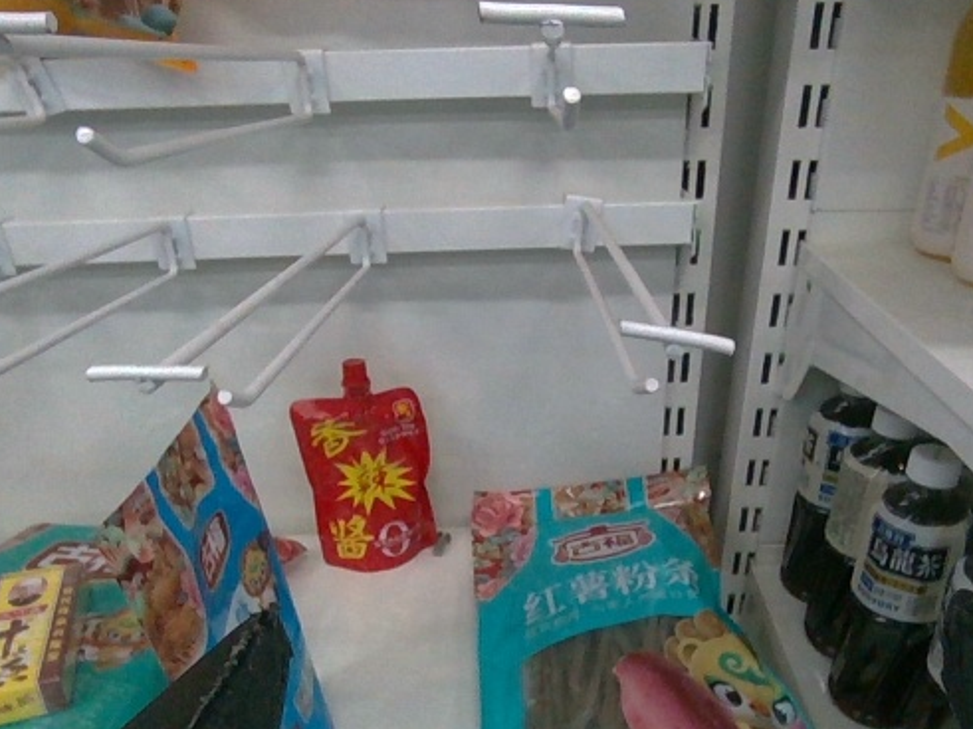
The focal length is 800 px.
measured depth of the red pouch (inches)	24
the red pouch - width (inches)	4
